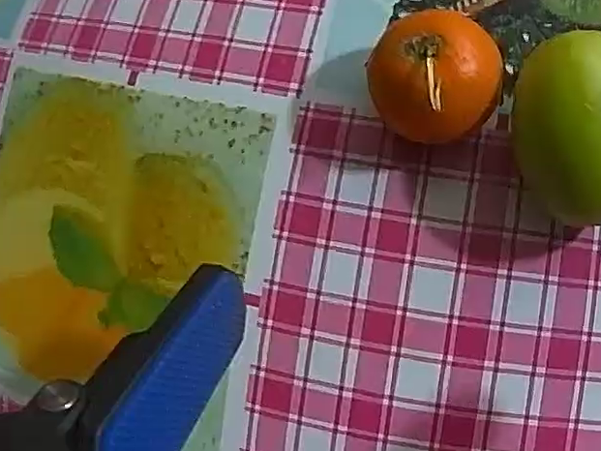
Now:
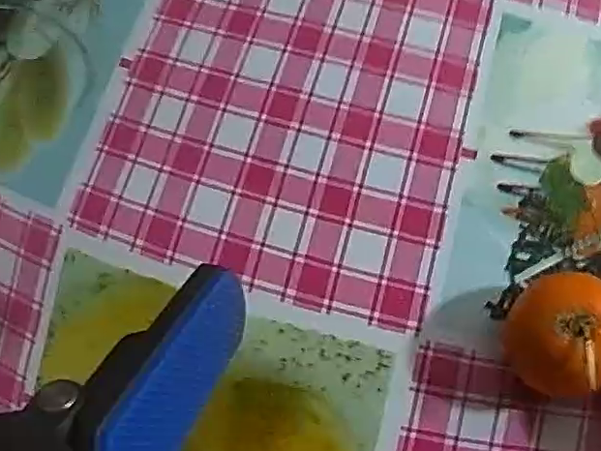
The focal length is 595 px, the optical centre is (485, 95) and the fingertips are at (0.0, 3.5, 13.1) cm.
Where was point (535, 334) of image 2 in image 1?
[388, 67]
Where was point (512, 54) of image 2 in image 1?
out of view
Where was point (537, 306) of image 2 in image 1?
[391, 39]
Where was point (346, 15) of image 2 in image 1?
out of view
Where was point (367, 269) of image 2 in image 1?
[255, 40]
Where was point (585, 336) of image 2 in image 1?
[428, 55]
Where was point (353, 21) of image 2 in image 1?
out of view
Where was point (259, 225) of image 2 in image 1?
[166, 16]
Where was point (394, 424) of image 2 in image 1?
[274, 188]
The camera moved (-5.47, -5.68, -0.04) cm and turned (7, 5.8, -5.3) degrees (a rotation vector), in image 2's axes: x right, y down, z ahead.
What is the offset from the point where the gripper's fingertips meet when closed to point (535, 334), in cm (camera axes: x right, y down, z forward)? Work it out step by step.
In image 1: (388, 67)
Lens distortion: large, but it has little effect on this depth
Without the rotation = (388, 67) rotated by (-7, -5.8, 5.3) degrees = (325, 128)
Shift in x = 325 − 535 = -210 px
Pixels from centre = 325 − 485 = -160 px
Depth = (focal length × move right − pixels from centre × move ahead) ÷ shift = (595 × (-5.47) − (-160) × (-0.04)) ÷ (-210) = (-3254.65 − 6.4) ÷ (-210) = -3261.05 ÷ (-210) = 15.5 cm
Right of the camera ≈ 1.4 cm
Down from the camera ≈ 6.6 cm
From the fingertips = (right, down, depth) − fingertips = (1.4, 6.6, 15.5) − (0.0, 3.5, 13.1) = (1.4, 3.1, 2.4) cm
Between the fingers? no
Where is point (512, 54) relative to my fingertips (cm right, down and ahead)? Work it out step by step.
In image 1: out of view, so can't triangulate
Estimated depth ≈ 21.3 cm
Right of the camera = (x − centre x) × depth ÷ focal length = (512 − 485) × 21.3 ÷ 595 = 1.0 cm
Down from the camera = (y − centre y) × depth ÷ focal length = (54 − 95) × 21.3 ÷ 595 = -1.5 cm
From the fingertips = (right, down, depth) − fingertips = (1.0, -1.5, 21.3) − (0.0, 3.5, 13.1) = (1.0, -5.0, 8.2) cm
Between the fingers? no
